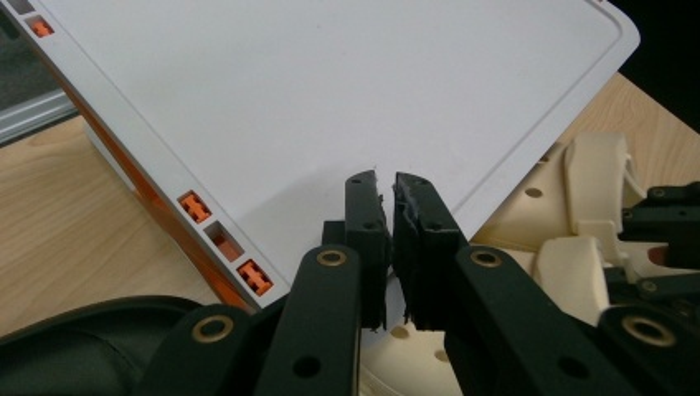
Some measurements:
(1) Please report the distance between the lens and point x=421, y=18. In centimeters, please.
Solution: 16.0cm
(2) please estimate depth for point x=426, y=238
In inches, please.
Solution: 3.0in
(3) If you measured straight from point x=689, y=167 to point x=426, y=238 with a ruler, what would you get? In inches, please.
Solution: 20.5in
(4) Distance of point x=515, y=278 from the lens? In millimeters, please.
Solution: 66mm
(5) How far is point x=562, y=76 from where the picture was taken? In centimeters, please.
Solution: 16.3cm
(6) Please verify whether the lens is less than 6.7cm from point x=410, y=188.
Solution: no
